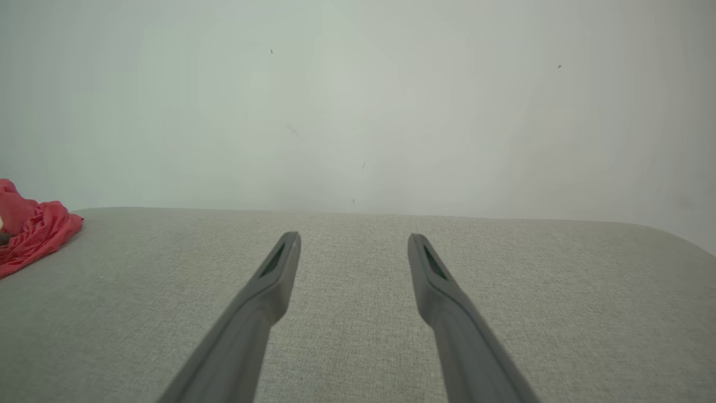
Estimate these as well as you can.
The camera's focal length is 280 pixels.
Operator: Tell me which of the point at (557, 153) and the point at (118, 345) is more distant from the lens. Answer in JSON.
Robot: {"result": "point at (557, 153)"}
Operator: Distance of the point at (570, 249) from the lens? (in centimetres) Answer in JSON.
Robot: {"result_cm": 30.4}
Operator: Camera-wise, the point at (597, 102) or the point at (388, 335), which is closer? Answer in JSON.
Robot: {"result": "point at (388, 335)"}
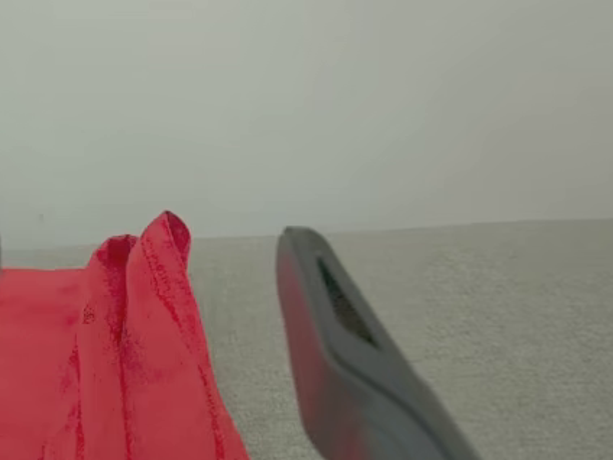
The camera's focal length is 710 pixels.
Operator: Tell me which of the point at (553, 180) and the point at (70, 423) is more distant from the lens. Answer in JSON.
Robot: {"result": "point at (553, 180)"}
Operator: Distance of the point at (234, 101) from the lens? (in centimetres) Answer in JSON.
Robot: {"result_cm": 67.1}
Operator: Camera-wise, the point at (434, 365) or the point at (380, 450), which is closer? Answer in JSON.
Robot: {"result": "point at (380, 450)"}
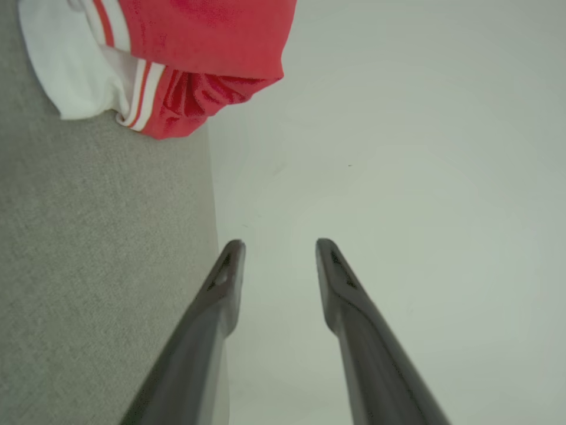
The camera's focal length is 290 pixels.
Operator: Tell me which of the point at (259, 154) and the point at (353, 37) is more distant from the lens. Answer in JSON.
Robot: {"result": "point at (259, 154)"}
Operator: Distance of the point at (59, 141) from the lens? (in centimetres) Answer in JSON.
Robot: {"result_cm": 11.8}
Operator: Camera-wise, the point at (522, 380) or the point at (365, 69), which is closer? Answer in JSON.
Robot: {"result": "point at (365, 69)"}
